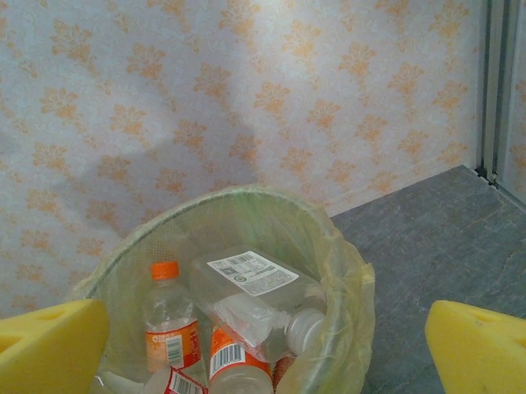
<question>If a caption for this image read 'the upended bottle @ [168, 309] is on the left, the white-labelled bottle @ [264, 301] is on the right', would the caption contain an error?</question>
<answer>no</answer>
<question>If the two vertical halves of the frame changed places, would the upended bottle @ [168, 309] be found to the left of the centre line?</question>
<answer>no</answer>
